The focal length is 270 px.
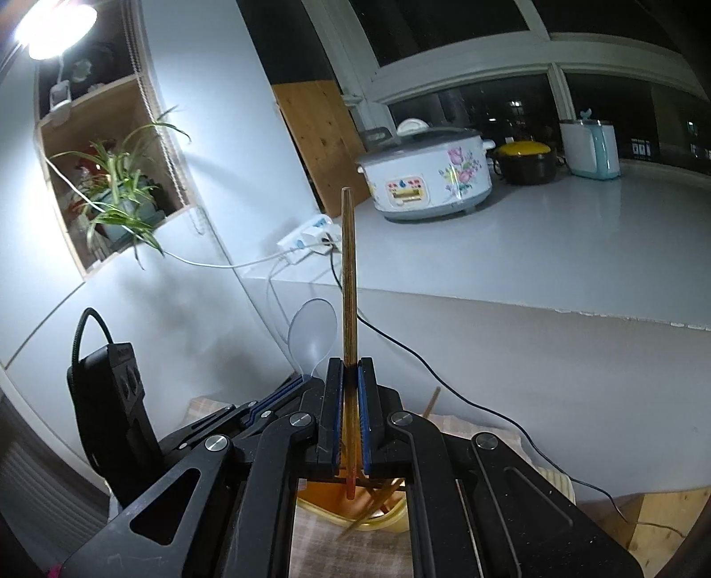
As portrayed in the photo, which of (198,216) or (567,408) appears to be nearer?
(567,408)

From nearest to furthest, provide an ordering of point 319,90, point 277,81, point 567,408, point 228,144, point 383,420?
point 383,420, point 567,408, point 228,144, point 277,81, point 319,90

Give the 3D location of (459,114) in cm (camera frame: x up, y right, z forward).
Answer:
(62.9, 37.8, 74.5)

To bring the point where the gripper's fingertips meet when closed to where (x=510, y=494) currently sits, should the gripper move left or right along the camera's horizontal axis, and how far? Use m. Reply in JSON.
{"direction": "right", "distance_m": 0.036}

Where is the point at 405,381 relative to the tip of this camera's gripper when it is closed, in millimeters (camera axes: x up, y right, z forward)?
(-104, 88, 294)

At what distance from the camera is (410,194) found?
0.44 meters

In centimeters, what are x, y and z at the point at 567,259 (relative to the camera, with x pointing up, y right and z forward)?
(4.1, 25.5, 24.5)

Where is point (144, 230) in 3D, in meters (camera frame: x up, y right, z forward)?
(0.086, -0.274, 0.281)

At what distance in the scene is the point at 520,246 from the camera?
30.7 cm

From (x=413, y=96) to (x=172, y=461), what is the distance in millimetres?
1107

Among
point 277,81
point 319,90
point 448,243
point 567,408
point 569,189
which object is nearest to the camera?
point 567,408

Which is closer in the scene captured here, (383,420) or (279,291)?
(383,420)

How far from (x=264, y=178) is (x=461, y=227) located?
1.550 ft

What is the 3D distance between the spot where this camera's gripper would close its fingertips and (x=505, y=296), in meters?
0.19

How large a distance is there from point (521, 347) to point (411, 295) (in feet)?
0.45

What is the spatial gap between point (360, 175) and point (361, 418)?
33.84 inches

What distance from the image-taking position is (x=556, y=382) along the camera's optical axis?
0.23m

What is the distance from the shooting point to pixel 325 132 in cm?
71.2

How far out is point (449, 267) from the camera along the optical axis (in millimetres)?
325

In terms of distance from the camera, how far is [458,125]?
775 millimetres

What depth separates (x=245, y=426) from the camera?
15.9cm

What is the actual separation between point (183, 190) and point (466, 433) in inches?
26.62

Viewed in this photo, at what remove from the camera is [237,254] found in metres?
0.59

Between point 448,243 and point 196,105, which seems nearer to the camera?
point 448,243

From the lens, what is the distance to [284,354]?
71.7 cm

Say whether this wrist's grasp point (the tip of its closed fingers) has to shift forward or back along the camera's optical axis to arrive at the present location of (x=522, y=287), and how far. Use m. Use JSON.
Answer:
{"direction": "forward", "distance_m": 0.111}
